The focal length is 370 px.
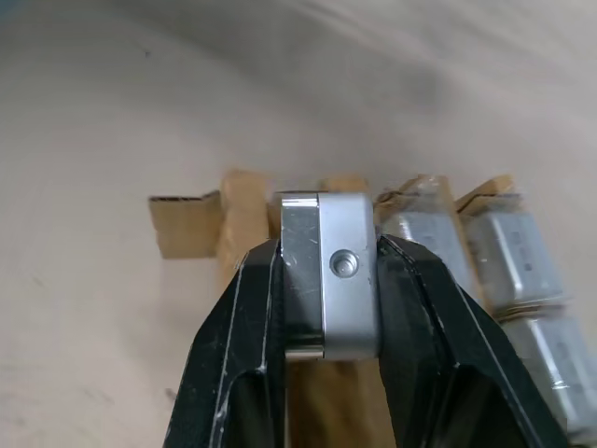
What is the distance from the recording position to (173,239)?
0.442 feet

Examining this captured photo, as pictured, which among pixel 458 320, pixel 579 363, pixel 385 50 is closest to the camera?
pixel 458 320

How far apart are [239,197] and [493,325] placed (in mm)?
91

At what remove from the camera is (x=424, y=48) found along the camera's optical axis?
9.99 inches

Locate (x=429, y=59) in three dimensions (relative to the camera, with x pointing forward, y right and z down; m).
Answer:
(0.250, 0.093, -0.112)

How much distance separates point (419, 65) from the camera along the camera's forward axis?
0.804ft

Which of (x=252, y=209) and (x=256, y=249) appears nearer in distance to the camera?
(x=256, y=249)

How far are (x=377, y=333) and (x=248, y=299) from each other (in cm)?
3.0

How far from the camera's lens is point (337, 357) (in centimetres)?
8.2

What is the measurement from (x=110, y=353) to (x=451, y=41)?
0.286 metres

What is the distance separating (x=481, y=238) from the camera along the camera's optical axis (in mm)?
148

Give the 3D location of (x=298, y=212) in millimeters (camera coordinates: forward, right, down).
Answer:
(91, 1, -3)

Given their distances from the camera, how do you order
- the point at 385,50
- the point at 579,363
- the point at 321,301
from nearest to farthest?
the point at 321,301 < the point at 579,363 < the point at 385,50

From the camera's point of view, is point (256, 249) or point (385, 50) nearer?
point (256, 249)

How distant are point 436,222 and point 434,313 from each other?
6.7 centimetres

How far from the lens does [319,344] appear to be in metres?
0.081

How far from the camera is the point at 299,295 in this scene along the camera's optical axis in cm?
8.4

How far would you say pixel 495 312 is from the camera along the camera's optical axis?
13.9cm

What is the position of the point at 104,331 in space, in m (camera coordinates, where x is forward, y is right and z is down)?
(0.136, -0.070, 0.041)

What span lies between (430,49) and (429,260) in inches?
9.06

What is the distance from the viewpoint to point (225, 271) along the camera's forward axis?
0.403ft

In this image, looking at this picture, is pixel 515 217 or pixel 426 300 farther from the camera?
pixel 515 217

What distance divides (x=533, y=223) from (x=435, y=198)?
0.051 metres
